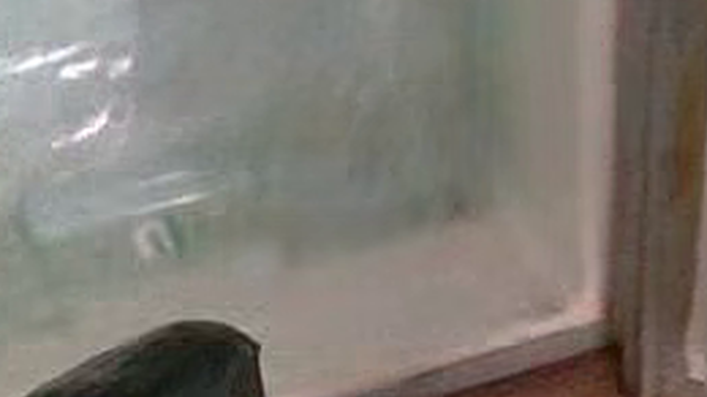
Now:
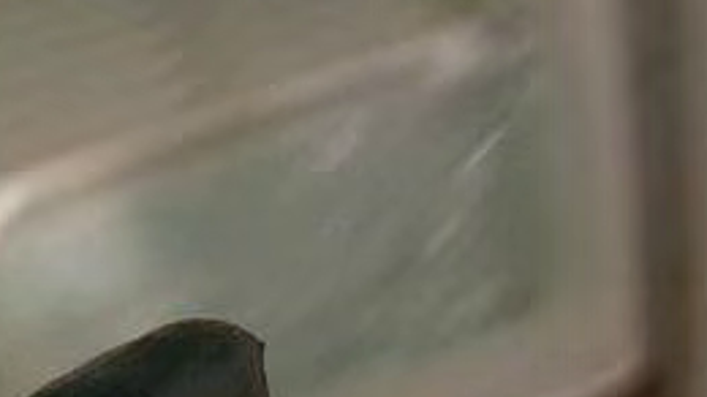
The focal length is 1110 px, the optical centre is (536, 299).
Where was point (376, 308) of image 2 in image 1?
[237, 165]
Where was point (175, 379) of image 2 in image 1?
on the gripper
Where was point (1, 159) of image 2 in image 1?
out of view
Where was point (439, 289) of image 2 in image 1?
[335, 153]
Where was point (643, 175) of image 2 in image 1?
out of view
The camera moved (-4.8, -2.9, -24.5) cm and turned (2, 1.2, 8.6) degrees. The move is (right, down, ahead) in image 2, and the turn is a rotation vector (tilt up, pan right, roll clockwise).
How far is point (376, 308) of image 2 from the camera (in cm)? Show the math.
In image 1: (237, 165)
Lens distortion: small
With the camera's turn undone = (237, 165) rotated by (-2, -1.2, -8.6) degrees = (199, 251)
Disparity in x = 199 - 376 = -177 px
Pixels from centre = 199 - 536 = -337 px
Depth = (focal length * move right - pixels from centre * move ahead) / disparity = (1110 * (-4.8) - (-337) * (-24.5)) / (-177) = (-5328 - 8256.5) / (-177) = -13584.5 / (-177) = 76.7 cm
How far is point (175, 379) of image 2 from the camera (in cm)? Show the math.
In image 1: it moves with the camera, so can't triangulate
Estimated depth ~ 8.1 cm
